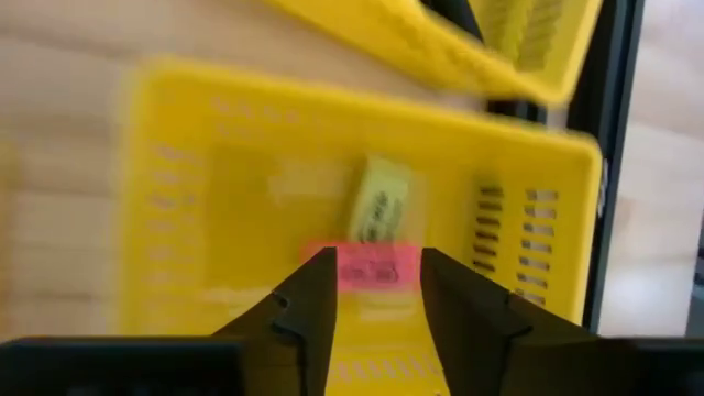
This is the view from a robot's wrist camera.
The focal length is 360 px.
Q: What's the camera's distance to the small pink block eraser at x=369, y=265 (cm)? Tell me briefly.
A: Close to 14.5 cm.
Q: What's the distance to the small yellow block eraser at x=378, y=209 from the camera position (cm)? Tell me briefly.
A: About 15.2 cm from the camera.
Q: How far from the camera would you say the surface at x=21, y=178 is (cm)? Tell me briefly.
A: Around 12.4 cm.
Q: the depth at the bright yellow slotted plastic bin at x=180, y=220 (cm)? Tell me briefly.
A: Estimated at 11.7 cm.
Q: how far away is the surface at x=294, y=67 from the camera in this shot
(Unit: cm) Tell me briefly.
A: 15.0 cm or so.
